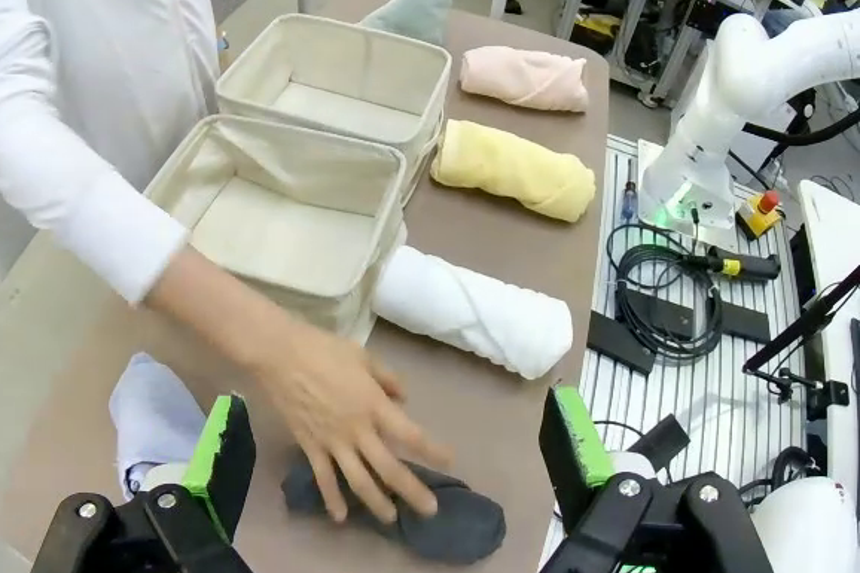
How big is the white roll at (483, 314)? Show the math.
Actual span ≈ 22.2 cm
Opposite edges: (381, 273), (567, 349)
Span in pixels = √((567 - 381)² + (349 - 273)²) = 201 px
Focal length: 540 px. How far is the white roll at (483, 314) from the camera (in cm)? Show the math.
Depth = focal length · actual span / span in pixels = 540 · 22.2 / 201 = 59.6 cm
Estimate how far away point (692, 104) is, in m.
0.82
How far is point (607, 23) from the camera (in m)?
2.29
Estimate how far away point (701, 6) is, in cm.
188.4
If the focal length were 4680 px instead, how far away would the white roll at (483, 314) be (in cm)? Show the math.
Depth = focal length · actual span / span in pixels = 4680 · 22.2 / 201 = 516.9 cm
